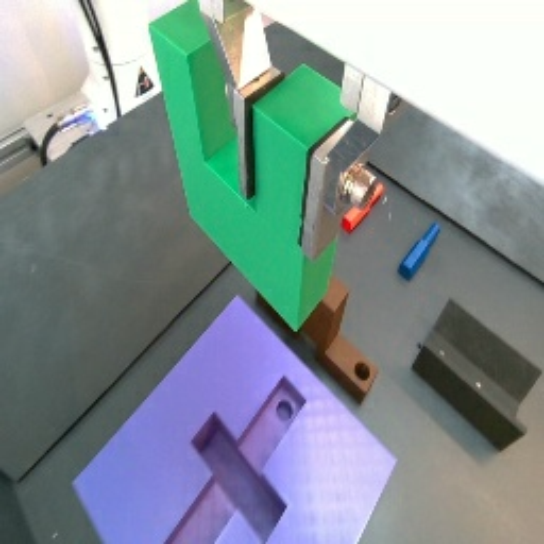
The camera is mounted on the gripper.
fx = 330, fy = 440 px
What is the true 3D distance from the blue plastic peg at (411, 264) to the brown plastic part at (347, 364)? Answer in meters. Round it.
Around 0.17 m.
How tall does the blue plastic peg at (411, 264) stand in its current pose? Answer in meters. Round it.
Around 0.02 m.
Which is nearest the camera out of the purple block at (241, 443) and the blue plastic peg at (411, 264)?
The purple block.
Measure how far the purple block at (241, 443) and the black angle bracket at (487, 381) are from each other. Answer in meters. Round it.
Around 0.32 m.
